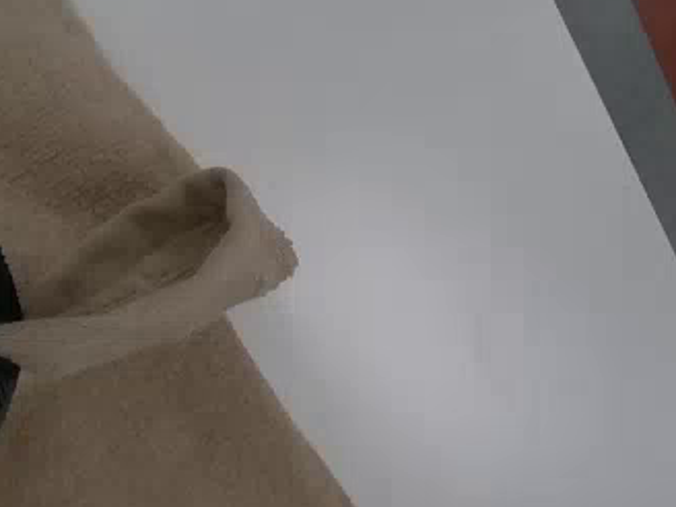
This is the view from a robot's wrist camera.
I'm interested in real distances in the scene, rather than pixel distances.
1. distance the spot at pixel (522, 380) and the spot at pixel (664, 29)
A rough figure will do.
My estimate is 211 cm.
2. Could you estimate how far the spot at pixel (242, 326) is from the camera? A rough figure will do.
Somewhere near 38 cm.
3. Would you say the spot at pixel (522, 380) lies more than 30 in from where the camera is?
No.
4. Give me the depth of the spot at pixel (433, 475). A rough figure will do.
About 44 cm.
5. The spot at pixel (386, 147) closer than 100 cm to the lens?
Yes.
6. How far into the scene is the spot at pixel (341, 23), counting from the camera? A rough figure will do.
Estimated at 44 cm.
